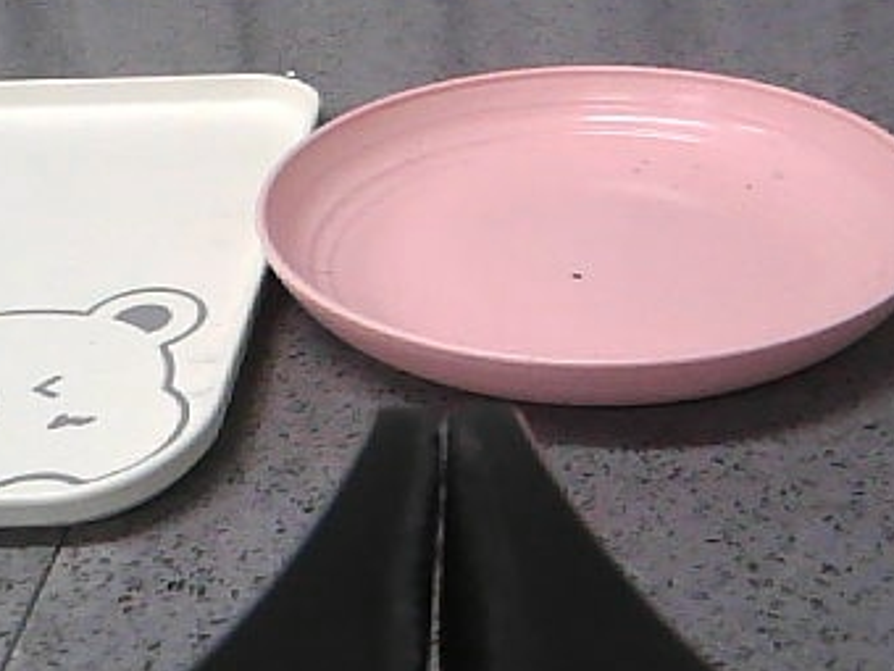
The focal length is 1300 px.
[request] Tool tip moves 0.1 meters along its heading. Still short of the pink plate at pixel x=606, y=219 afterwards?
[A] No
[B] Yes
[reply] B
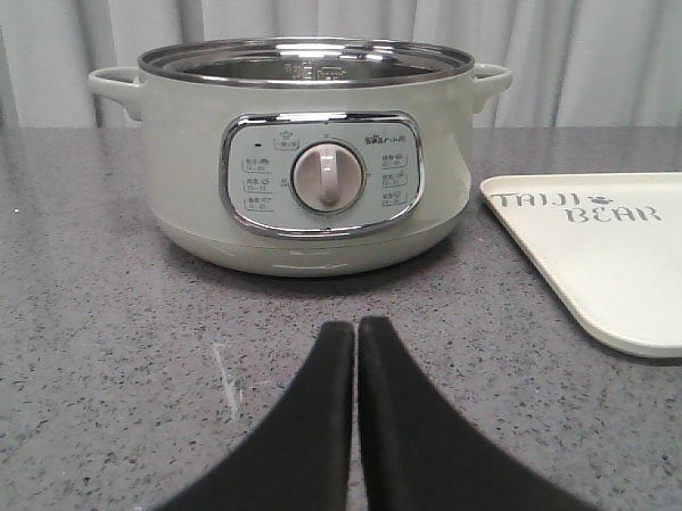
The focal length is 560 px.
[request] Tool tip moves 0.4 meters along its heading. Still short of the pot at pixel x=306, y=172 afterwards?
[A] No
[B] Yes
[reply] A
